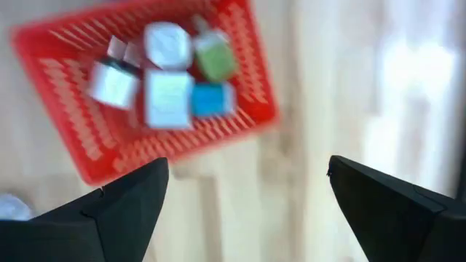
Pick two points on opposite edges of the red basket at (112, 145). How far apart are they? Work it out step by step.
True span ~ 15.2 cm
Edge pixels: (48, 109), (260, 47)
Apparent span = sqrt((260 - 48)**2 + (109 - 47)**2) = 221 px
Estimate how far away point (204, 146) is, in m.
0.187
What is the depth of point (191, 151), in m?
0.186
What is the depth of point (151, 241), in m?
0.254
